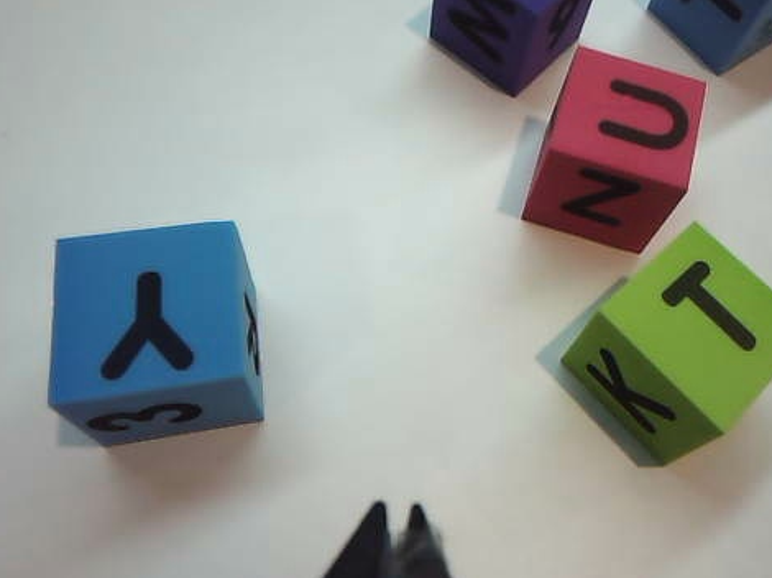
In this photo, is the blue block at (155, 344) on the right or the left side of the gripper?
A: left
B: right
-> A
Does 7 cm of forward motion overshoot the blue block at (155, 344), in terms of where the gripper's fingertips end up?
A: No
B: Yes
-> A
